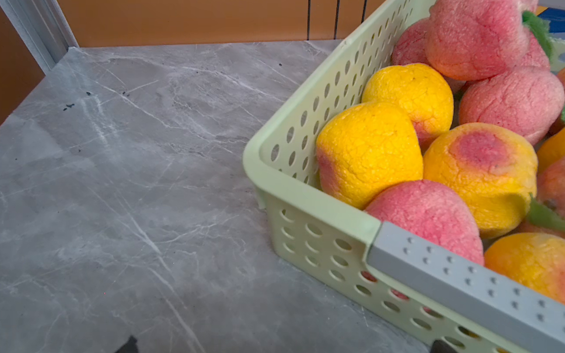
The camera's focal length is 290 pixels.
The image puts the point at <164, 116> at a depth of 28.5 centimeters.
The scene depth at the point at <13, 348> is 15.5 centimeters.
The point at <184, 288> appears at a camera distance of 17.4 centimeters.
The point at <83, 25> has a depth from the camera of 40.2 centimeters.
